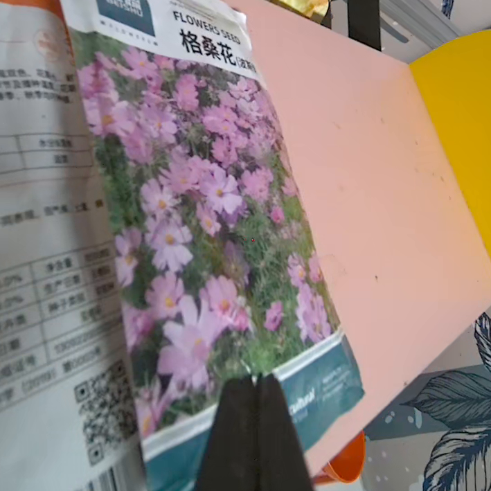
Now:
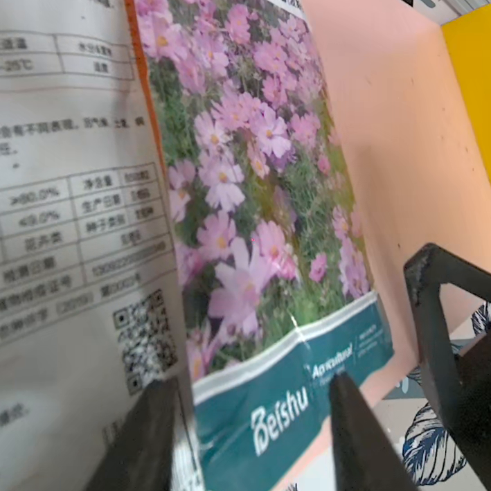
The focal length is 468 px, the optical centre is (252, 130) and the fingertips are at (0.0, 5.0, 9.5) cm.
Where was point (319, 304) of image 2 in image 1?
[275, 352]
